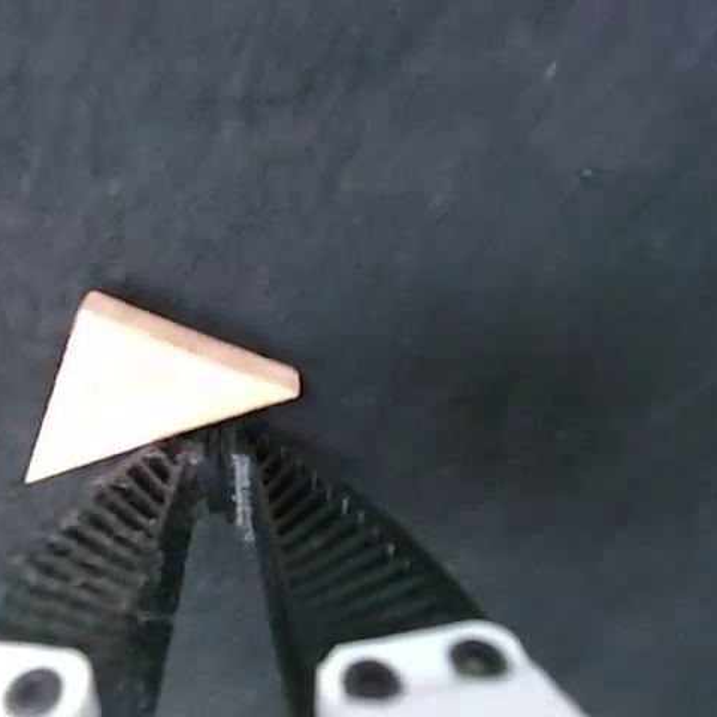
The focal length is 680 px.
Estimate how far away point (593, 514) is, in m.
0.12
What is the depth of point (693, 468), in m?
0.12
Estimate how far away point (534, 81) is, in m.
0.09
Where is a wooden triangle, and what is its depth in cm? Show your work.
Pixel: (142, 389)
Endpoints: (121, 300), (165, 437)
Size in pixels = sqrt((165 - 121)**2 + (437 - 300)**2) = 144 px
True size ~ 2.4 cm
Distance = focal length * true size / size in pixels = 680 * 2.4 / 144 = 11.3 cm
